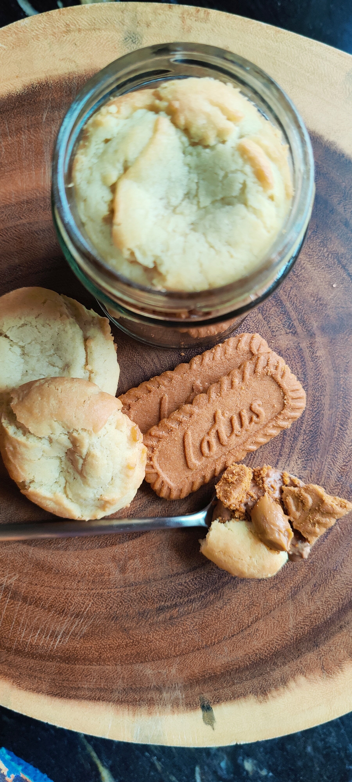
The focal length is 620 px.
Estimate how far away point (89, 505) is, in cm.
20.8
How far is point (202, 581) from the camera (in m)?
0.230
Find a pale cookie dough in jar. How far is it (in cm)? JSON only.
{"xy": [182, 184], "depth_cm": 16.5}
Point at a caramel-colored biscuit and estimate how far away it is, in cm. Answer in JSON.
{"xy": [222, 425], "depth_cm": 22.3}
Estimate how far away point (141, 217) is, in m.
0.160
